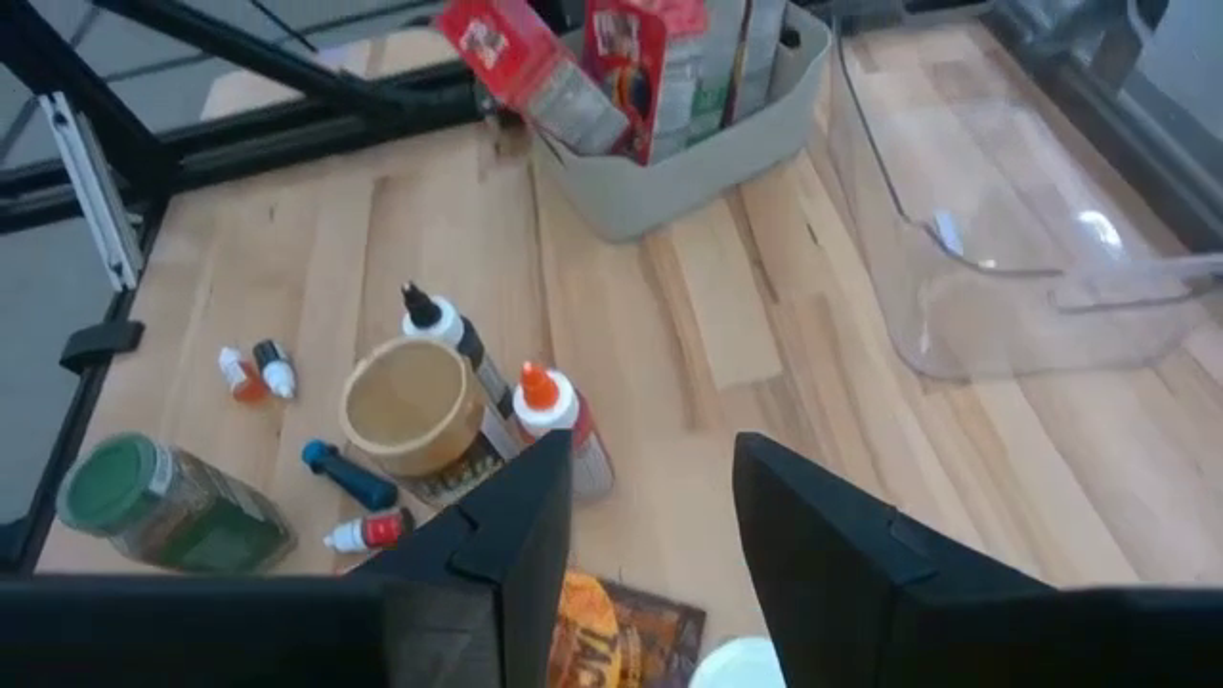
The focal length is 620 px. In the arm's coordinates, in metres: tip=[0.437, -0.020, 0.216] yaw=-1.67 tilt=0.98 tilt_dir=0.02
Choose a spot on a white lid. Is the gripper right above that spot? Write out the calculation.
White lid: pixel (740, 656)
Spot straight below the gripper: (711, 658)
Error right in the picture: about 0.012 m
Error up in the picture: about -0.015 m
Picture right, in the arm's axes = (cos(yaw), sin(yaw)) = (cos(-1.67), sin(-1.67)) = (-0.099, -0.995)
Picture up, in the arm's axes = (-sin(yaw), cos(yaw)) = (0.995, -0.099)
Move = error right * picture right + error up * picture up = 0.012 * (-0.099, -0.995) + (-0.015) * (0.995, -0.099) = (-0.016, -0.010) m
Target = tip + move = (0.437, -0.020) + (-0.016, -0.010) = (0.421, -0.030) m
Length of the move = sqrt((-0.016)^2 + (-0.010)^2) = 0.019 m
Lined up (within 0.02 m)? 0.019 < 0.02, so yes
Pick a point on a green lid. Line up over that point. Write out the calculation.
Green lid: pixel (104, 499)
Spot straight below the gripper: (711, 658)
Error right in the picture: about -0.252 m
Error up in the picture: about 0.051 m
Picture right, in the arm's axes = (cos(yaw), sin(yaw)) = (cos(-1.67), sin(-1.67)) = (-0.099, -0.995)
Picture up, in the arm's axes = (-sin(yaw), cos(yaw)) = (0.995, -0.099)
Move = error right * picture right + error up * picture up = -0.252 * (-0.099, -0.995) + 0.051 * (0.995, -0.099) = (0.076, 0.246) m
Target = tip + move = (0.437, -0.020) + (0.076, 0.246) = (0.513, 0.226) m
Length of the move = sqrt(0.076^2 + 0.246^2) = 0.257 m
Lined up before the move (within 0.02 m)? 0.257 >= 0.02, so no
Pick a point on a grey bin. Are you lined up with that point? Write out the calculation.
Grey bin: pixel (631, 197)
Spot straight below the gripper: (711, 658)
Error right in the picture: about -0.026 m
Error up in the picture: about 0.281 m
Picture right, in the arm's axes = (cos(yaw), sin(yaw)) = (cos(-1.67), sin(-1.67)) = (-0.099, -0.995)
Picture up, in the arm's axes = (-sin(yaw), cos(yaw)) = (0.995, -0.099)
Move = error right * picture right + error up * picture up = -0.026 * (-0.099, -0.995) + 0.281 * (0.995, -0.099) = (0.282, -0.002) m
Target = tip + move = (0.437, -0.020) + (0.282, -0.002) = (0.719, -0.022) m
Length of the move = sqrt(0.282^2 + (-0.002)^2) = 0.282 m
Lined up (within 0.02 m)? 0.282 >= 0.02, so no
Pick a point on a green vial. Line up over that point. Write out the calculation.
Green vial: pixel (180, 515)
Spot straight below the gripper: (711, 658)
Error right in the picture: about -0.235 m
Error up in the picture: about 0.052 m
Picture right, in the arm's axes = (cos(yaw), sin(yaw)) = (cos(-1.67), sin(-1.67)) = (-0.099, -0.995)
Picture up, in the arm's axes = (-sin(yaw), cos(yaw)) = (0.995, -0.099)
Move = error right * picture right + error up * picture up = -0.235 * (-0.099, -0.995) + 0.052 * (0.995, -0.099) = (0.075, 0.229) m
Target = tip + move = (0.437, -0.020) + (0.075, 0.229) = (0.512, 0.209) m
Length of the move = sqrt(0.075^2 + 0.229^2) = 0.241 m
Lined up before the move (within 0.02 m)? 0.241 >= 0.02, so no
